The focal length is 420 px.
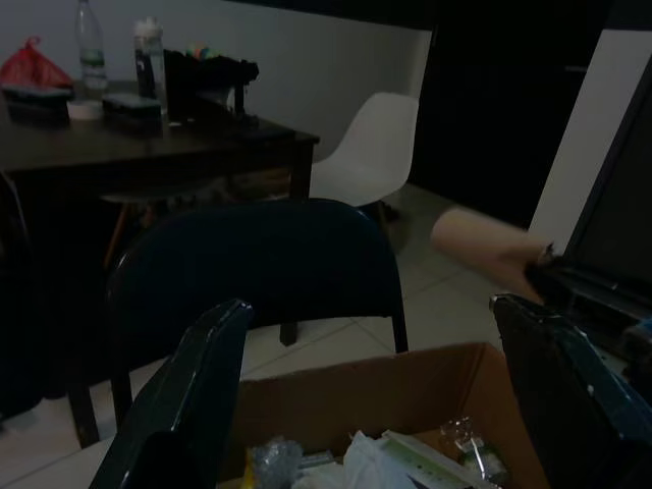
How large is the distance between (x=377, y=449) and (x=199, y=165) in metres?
0.669

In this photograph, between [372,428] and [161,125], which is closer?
[372,428]

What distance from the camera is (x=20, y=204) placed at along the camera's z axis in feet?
2.376

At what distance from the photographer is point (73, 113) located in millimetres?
1007

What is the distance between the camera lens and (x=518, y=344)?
0.097 meters

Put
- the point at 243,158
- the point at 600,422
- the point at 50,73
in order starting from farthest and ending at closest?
the point at 50,73 > the point at 243,158 > the point at 600,422

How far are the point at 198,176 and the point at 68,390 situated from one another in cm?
54.2

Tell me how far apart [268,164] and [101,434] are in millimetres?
780

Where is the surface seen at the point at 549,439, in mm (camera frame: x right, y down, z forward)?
(42, 38, 82)

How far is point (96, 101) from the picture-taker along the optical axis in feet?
3.558

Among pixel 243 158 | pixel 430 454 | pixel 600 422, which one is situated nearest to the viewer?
pixel 600 422

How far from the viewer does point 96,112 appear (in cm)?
103.1

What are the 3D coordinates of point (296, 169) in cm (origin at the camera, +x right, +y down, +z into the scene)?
(-9.5, -19.9, 110.7)

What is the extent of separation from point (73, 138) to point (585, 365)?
1028 millimetres

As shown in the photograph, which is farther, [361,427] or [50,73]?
[50,73]

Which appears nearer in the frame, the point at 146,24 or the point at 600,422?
the point at 600,422

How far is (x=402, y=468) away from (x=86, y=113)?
40.80 inches

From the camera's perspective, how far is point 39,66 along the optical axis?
48.06 inches

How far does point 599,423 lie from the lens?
6.8 centimetres

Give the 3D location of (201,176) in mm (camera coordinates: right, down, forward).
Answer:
(-288, -150, 915)

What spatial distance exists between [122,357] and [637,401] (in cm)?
54.2

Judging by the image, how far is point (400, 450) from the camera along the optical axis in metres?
0.571

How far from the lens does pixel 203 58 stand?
1.381 meters
